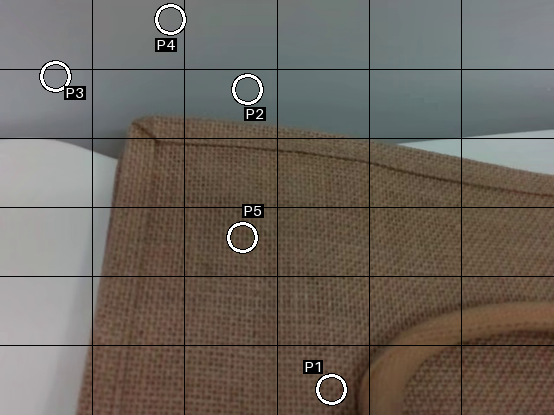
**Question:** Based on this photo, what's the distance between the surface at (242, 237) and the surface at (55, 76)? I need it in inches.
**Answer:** 4.1

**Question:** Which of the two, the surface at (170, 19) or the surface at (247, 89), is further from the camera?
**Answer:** surface at (247, 89)

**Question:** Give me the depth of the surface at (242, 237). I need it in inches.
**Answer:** 8.6

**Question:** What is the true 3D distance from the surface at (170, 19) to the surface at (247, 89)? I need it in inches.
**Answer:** 2.1

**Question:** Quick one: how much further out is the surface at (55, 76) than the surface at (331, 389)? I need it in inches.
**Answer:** 1.4

